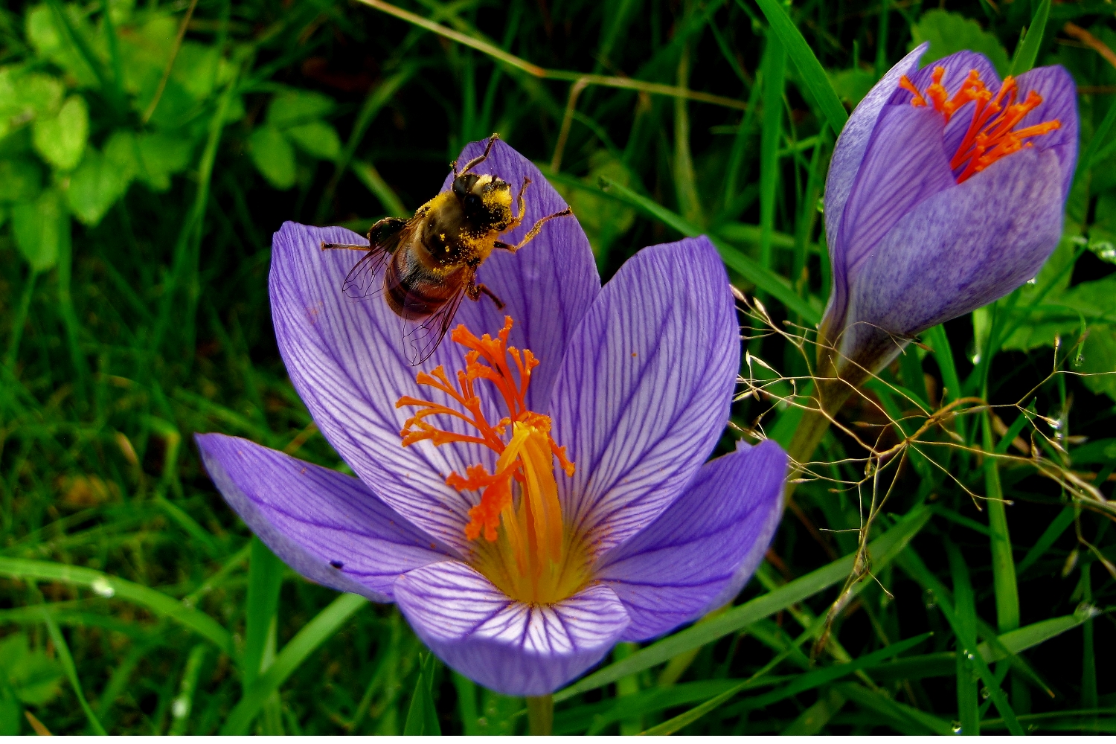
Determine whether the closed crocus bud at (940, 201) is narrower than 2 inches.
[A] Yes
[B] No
A
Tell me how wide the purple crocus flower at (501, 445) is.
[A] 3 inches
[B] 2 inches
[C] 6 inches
B
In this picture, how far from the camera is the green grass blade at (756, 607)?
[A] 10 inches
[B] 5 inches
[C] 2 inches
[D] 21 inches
B
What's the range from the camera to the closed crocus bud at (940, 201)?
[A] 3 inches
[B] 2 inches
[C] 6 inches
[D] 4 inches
D
